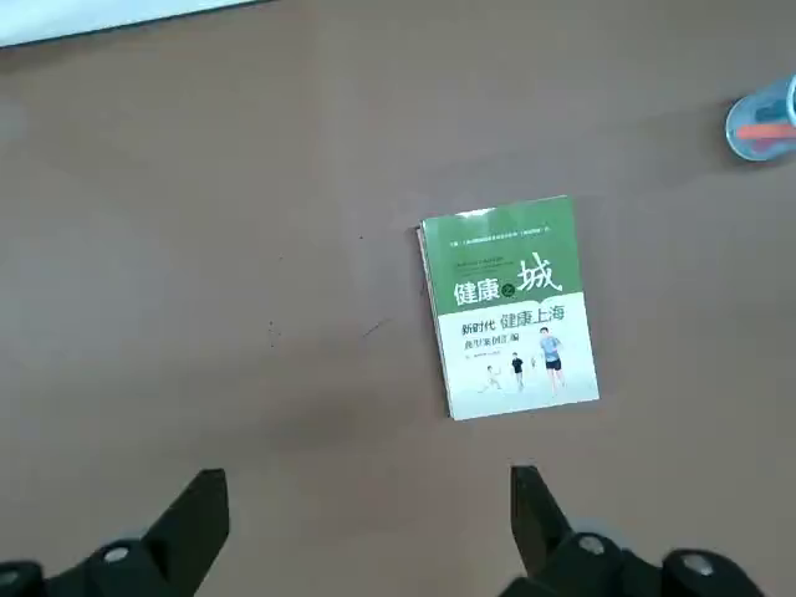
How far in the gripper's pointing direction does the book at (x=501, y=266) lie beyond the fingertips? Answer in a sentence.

Moving straight along its axis, the tool tip reaches the level of the book after 0.410 meters.

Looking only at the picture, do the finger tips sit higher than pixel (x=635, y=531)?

Yes.

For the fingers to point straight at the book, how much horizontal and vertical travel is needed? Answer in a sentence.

The horizontal and vertical correction to target the book is 0.125 meters right and 0.047 meters up.

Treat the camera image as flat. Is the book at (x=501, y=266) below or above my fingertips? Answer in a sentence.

In the camera image, the book at (x=501, y=266) is above the fingertips.

